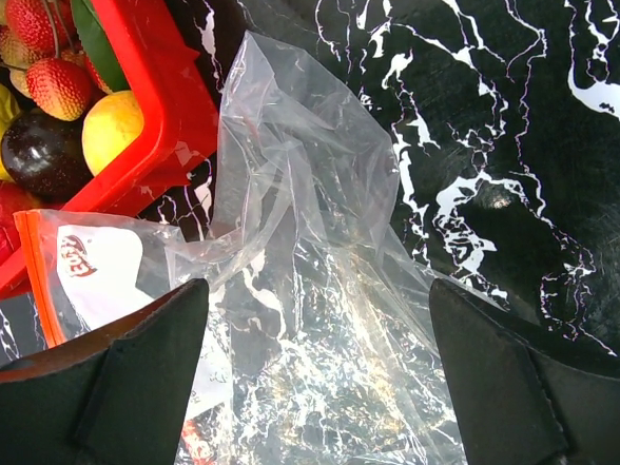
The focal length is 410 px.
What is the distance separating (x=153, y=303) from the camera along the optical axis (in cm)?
12.0

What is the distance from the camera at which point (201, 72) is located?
0.288 meters

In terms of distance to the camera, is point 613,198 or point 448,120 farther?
point 448,120

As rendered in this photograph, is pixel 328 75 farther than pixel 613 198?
Yes

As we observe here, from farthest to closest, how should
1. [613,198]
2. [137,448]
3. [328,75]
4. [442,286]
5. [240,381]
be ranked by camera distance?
[240,381], [328,75], [613,198], [442,286], [137,448]

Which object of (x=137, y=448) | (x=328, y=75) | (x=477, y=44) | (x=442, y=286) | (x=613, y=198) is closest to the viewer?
(x=137, y=448)

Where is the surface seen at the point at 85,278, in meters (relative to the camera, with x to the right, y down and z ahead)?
(-0.118, 0.025, 0.220)

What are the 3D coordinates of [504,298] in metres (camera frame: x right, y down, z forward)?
(0.103, 0.035, 0.214)

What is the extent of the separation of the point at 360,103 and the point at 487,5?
80 mm

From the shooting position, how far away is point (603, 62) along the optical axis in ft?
0.604

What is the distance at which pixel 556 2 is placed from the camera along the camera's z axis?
0.624 ft

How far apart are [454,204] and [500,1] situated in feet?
0.336

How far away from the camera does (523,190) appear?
0.671 feet

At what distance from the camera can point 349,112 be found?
9.39 inches

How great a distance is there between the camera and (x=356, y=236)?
0.238m

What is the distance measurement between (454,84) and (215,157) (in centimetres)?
16.3

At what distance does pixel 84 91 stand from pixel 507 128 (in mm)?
260

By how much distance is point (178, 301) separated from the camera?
122 millimetres

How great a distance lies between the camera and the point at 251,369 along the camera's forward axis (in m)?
0.267

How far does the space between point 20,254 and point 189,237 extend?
10.7 cm

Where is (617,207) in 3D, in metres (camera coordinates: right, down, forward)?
(0.144, -0.012, 0.187)

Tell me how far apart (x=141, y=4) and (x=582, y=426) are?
0.295 metres

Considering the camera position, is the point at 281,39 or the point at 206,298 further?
the point at 281,39
